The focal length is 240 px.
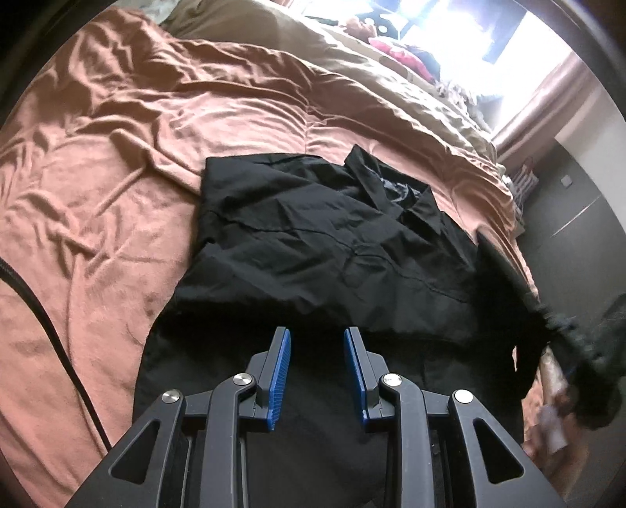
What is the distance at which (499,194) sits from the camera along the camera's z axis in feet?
1.916

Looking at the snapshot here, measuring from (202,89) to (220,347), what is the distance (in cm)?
43.7

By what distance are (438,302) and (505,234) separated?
1.846 ft

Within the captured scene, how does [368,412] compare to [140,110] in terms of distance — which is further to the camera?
[140,110]

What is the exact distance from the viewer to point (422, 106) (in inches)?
24.47

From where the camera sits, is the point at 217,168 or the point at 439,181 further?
the point at 439,181

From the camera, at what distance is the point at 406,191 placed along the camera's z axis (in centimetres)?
36.3

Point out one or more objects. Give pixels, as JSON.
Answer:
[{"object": "bed", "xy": [117, 156]}]

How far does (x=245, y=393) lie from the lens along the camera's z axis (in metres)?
0.070

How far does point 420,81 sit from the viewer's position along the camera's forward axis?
955 mm

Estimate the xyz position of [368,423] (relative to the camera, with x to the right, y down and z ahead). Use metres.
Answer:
(0.017, 0.048, 0.064)

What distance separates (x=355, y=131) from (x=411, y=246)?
30.9 cm

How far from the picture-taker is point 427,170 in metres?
0.514

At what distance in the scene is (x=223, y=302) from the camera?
0.148m

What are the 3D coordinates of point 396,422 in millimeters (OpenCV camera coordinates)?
(23, 43, 56)

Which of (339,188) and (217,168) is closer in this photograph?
(217,168)

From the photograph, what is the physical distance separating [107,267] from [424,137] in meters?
0.658

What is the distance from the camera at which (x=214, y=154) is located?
0.252 meters
